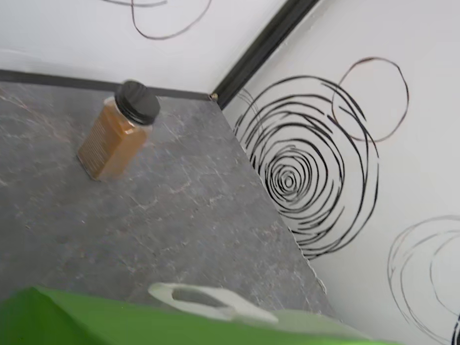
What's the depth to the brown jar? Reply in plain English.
Looking through the camera, the brown jar is about 12.9 inches away.

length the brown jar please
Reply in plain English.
Physically, the brown jar is about 4.4 inches in length.

